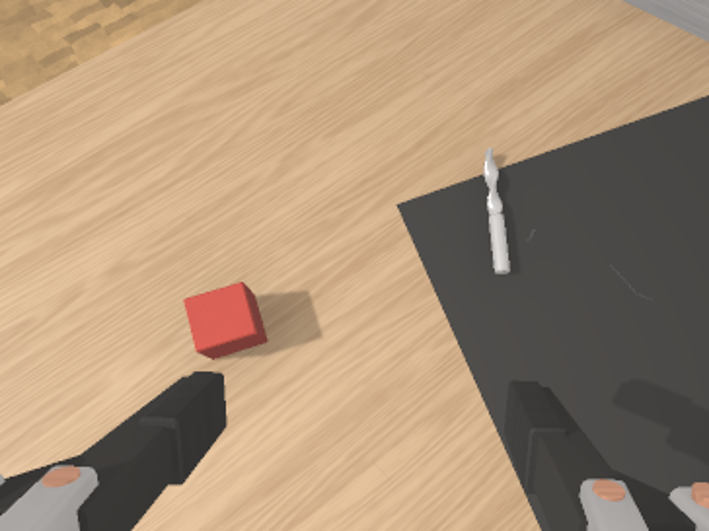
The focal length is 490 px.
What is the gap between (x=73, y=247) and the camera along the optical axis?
0.293 m

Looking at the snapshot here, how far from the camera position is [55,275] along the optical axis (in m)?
0.289

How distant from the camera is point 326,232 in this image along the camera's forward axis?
0.949ft

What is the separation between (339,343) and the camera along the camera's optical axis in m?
0.267

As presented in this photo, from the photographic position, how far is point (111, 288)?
0.284 m

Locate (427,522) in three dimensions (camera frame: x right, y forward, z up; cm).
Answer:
(3.7, 23.5, -12.8)

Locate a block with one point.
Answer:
(224,321)

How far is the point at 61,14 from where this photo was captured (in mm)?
1527

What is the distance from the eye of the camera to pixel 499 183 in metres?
0.293

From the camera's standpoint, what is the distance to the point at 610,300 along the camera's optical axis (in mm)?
265
